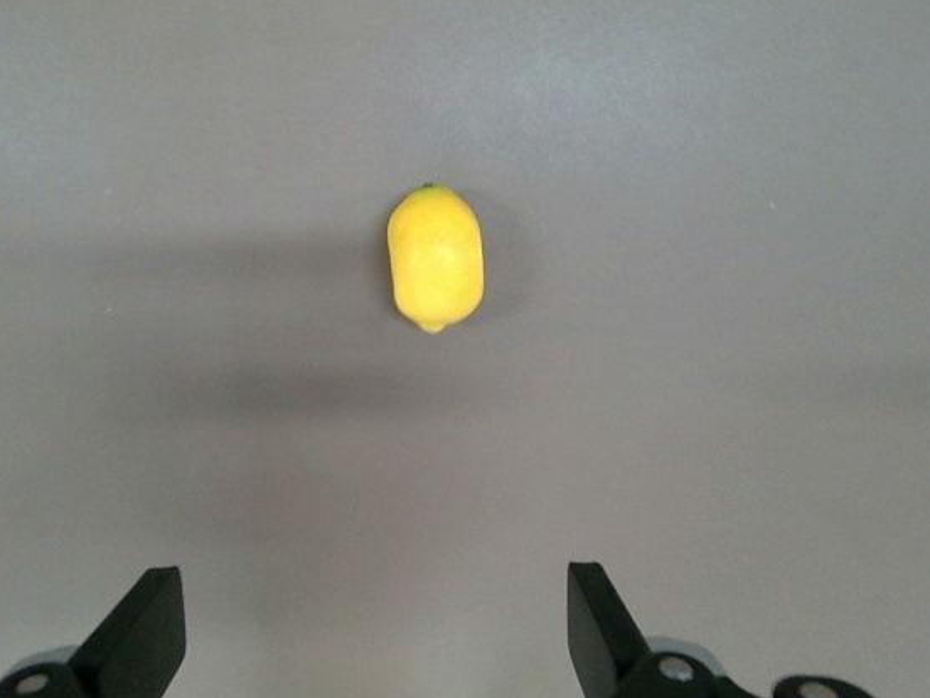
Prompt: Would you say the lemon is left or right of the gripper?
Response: right

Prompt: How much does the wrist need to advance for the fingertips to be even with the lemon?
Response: ~23.8cm

